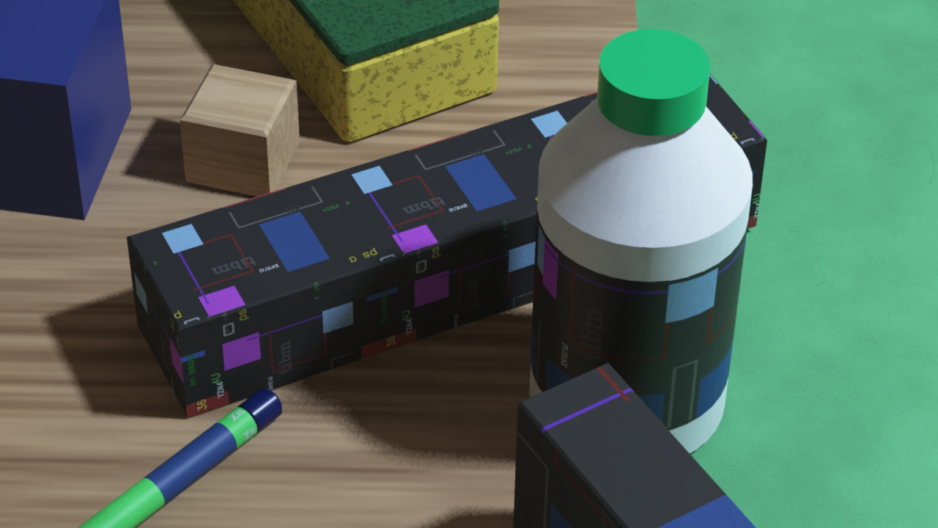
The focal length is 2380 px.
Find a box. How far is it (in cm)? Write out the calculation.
Pixel: (357, 258)
Endpoints: (354, 166), (408, 342)
Size in pixels = √((408 − 354)² + (342 − 166)²) = 184 px
Actual size ≈ 5.8 cm
Distance = focal length × actual size / size in pixels = 2380 × 5.8 / 184 = 75.0 cm
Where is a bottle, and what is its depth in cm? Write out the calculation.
Pixel: (643, 236)
Endpoints: (537, 223), (744, 249)
Size in pixels = √((744 − 537)² + (249 − 223)²) = 209 px
Actual size ≈ 5.9 cm
Distance = focal length × actual size / size in pixels = 2380 × 5.9 / 209 = 67.2 cm
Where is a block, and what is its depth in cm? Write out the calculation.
Pixel: (239, 130)
Endpoints: (227, 190), (251, 71)
Size in pixels = √((251 − 227)² + (190 − 71)²) = 121 px
Actual size ≈ 4.0 cm
Distance = focal length × actual size / size in pixels = 2380 × 4.0 / 121 = 78.7 cm
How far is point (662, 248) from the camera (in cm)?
65.3
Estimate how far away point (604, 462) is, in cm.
63.2
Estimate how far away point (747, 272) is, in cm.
78.0
